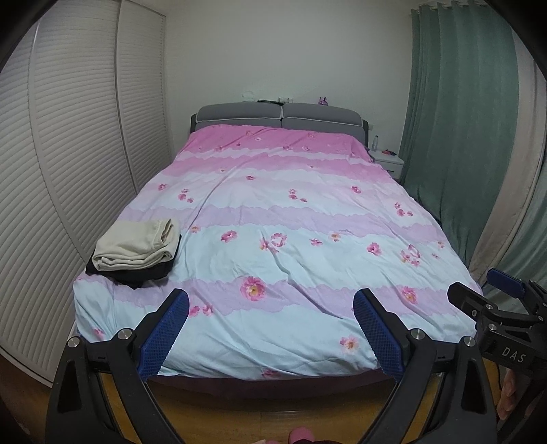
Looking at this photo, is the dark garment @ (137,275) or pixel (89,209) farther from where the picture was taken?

pixel (89,209)

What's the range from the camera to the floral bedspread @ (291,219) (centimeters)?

84.9

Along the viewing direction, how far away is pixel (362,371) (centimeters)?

44.0

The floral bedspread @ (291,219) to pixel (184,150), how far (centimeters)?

112.8

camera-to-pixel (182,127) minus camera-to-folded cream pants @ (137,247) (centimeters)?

151.5

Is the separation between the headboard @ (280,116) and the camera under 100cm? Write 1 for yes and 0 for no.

0

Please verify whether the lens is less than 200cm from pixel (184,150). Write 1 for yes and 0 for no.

1

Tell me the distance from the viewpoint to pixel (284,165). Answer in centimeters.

123.6

